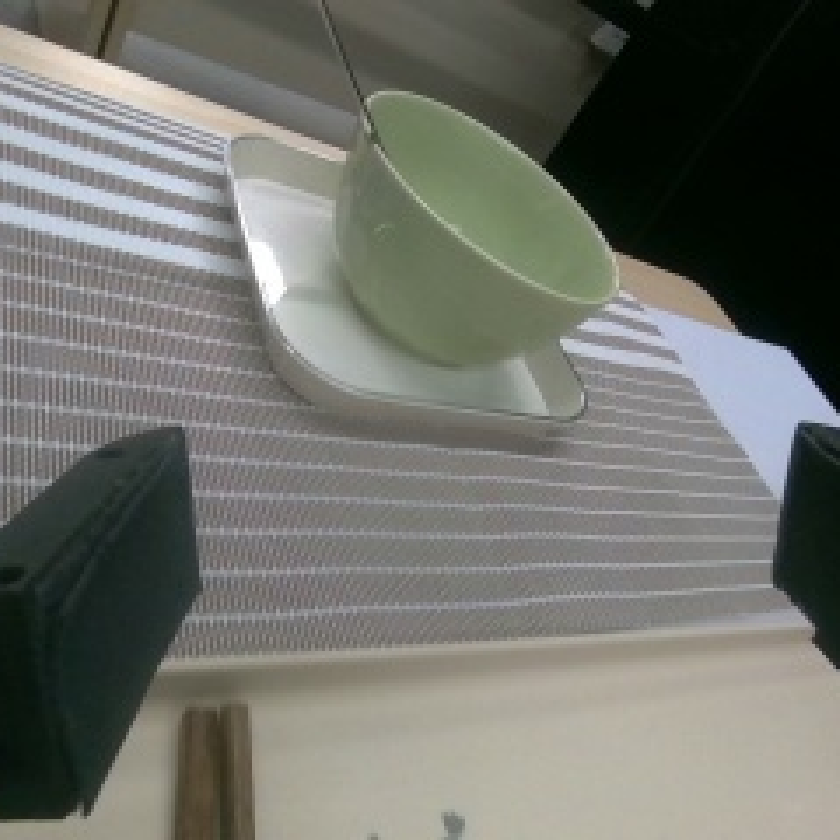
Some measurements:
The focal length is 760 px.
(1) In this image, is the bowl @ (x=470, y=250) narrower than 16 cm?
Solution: yes
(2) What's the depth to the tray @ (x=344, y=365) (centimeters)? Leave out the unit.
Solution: 28.2
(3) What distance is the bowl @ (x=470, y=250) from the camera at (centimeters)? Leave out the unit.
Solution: 24.9
